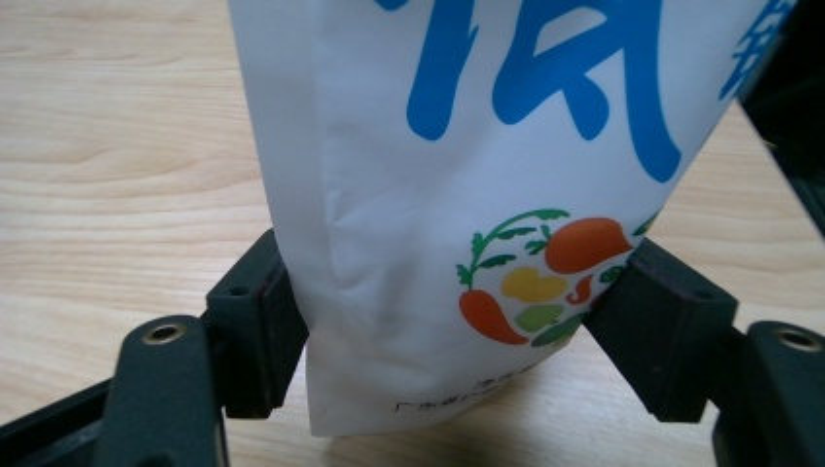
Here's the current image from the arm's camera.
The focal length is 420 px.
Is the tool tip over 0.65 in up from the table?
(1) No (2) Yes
2
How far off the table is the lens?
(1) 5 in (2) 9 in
1
